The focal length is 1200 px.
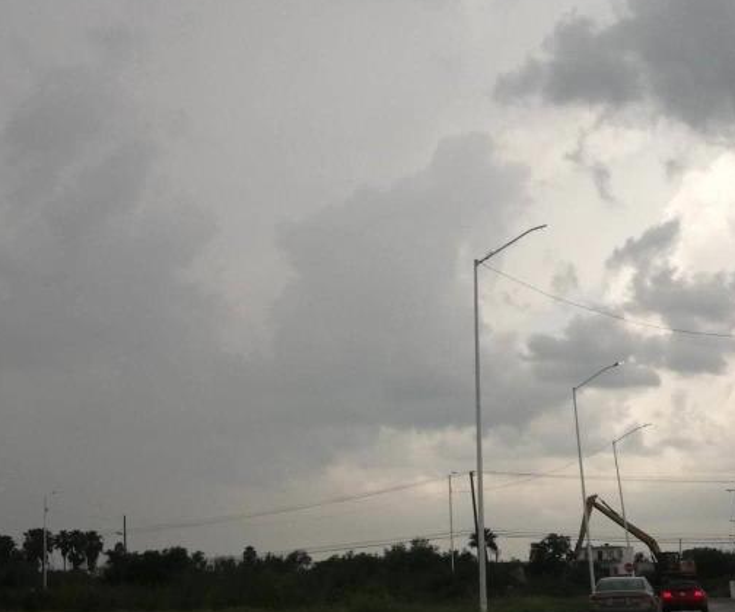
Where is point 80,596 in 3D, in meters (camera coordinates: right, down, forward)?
(-15.12, 15.37, 63.47)

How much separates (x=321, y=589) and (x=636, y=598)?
24.8 m

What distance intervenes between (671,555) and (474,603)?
3431cm

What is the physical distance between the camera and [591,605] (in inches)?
1499

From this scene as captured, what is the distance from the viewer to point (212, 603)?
184 ft

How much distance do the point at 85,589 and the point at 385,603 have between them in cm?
3351

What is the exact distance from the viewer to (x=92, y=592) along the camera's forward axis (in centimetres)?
6371

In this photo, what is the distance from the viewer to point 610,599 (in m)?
37.5

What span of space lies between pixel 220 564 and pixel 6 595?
1273 cm

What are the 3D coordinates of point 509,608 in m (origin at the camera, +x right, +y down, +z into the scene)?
(5.73, 12.21, 48.27)

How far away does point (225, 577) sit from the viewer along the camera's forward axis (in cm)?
6057

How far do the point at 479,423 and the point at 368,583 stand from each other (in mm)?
30993

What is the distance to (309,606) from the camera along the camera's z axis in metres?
45.0

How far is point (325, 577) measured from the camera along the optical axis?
72237 mm

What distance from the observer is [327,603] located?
47.2 m

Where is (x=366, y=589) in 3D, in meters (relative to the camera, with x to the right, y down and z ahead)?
(-0.03, 12.47, 52.66)

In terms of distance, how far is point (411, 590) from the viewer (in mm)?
69238

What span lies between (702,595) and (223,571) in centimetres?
2461
